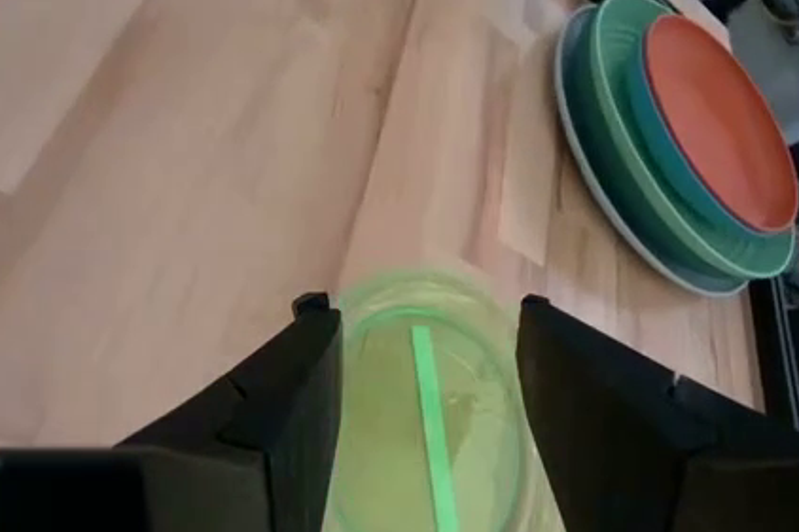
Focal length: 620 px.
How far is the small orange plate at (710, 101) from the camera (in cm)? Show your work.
Physical span: about 19.1 cm
Edge pixels: (661, 17), (782, 229)
Apparent span = sqrt((782 - 661)^2 + (229 - 17)^2) = 244 px
Depth = focal length * physical span / apparent span = 620 * 19.1 / 244 = 48.5 cm
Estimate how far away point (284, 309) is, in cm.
27.1
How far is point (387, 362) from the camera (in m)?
0.29
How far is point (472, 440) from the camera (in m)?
0.30
